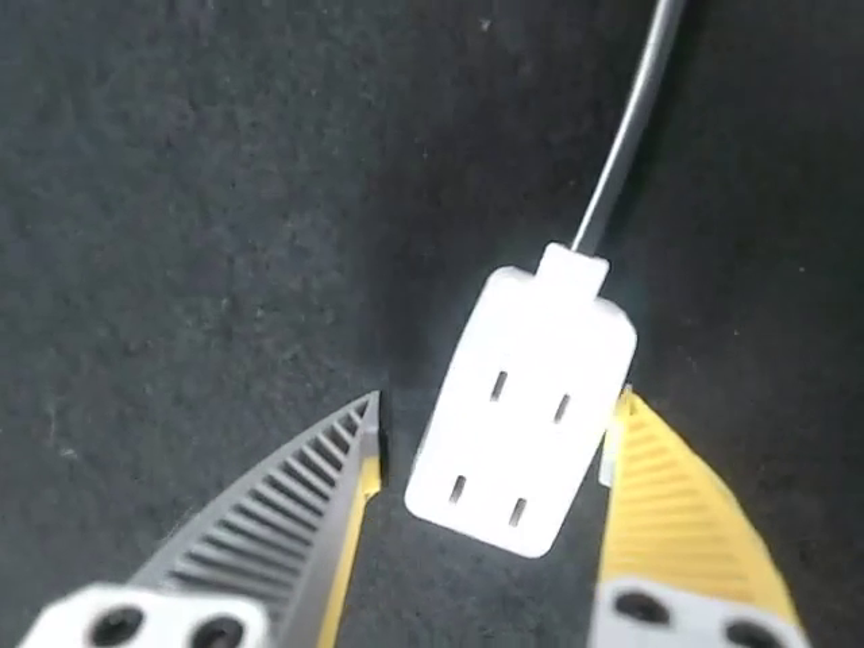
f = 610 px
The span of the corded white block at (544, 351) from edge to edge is 0.029 m.
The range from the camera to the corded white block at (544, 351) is 0.107 m.
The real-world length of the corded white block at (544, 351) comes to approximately 0.057 m.
